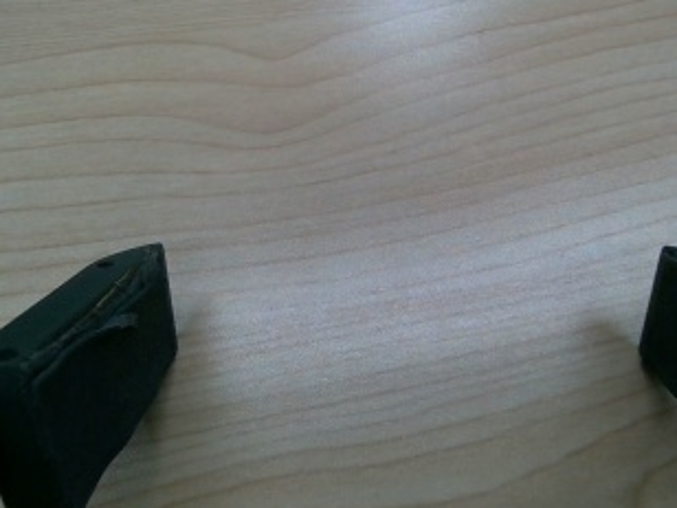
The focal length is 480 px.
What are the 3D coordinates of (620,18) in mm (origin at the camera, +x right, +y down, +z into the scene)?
(80, -66, 131)

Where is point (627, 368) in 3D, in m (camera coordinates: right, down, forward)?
(0.057, 0.023, 0.092)

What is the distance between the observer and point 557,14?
132mm

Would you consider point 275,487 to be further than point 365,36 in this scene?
No

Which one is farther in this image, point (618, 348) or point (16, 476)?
point (618, 348)

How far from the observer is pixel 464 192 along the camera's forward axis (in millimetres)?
110

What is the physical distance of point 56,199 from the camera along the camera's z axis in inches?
4.50

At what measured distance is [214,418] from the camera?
0.092 metres

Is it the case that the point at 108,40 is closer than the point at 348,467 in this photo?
No

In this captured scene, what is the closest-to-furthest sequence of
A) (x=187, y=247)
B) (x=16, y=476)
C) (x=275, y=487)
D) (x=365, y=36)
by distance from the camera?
(x=16, y=476), (x=275, y=487), (x=187, y=247), (x=365, y=36)

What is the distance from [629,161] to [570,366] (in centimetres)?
5.4

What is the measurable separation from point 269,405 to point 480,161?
0.073 metres

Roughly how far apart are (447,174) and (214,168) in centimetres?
5.6

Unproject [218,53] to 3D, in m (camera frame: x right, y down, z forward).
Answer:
(-0.032, -0.054, 0.131)

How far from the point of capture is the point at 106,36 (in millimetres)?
136

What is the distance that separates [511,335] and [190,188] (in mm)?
79

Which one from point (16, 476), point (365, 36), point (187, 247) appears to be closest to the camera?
point (16, 476)

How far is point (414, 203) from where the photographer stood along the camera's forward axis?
0.358 ft

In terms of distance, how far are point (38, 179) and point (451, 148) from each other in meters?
0.100

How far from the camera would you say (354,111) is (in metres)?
0.121

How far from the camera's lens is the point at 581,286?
0.099 m

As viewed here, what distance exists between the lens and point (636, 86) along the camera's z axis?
12.0cm
